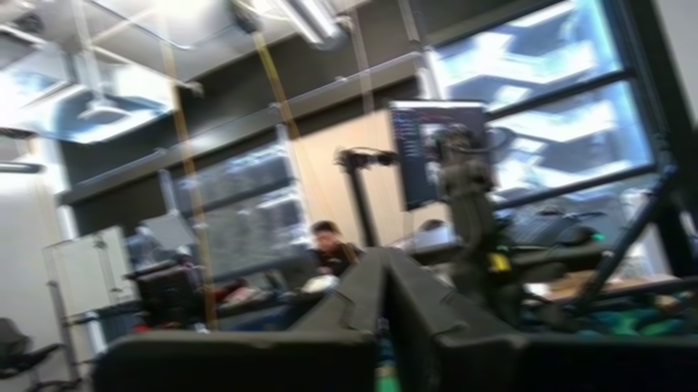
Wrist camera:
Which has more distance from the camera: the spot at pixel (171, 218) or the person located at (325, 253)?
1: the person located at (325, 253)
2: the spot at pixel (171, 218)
2: the spot at pixel (171, 218)
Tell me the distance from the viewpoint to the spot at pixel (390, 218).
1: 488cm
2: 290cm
2: 290cm
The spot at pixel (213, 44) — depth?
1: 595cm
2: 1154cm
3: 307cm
3: 307cm
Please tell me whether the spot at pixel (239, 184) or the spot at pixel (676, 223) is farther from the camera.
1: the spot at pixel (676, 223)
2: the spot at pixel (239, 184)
2: the spot at pixel (239, 184)
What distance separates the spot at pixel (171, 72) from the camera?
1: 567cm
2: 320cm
2: 320cm
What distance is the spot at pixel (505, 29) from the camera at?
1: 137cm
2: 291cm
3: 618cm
2: 291cm
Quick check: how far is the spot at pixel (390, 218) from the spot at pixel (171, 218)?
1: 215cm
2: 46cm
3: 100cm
1: 215cm
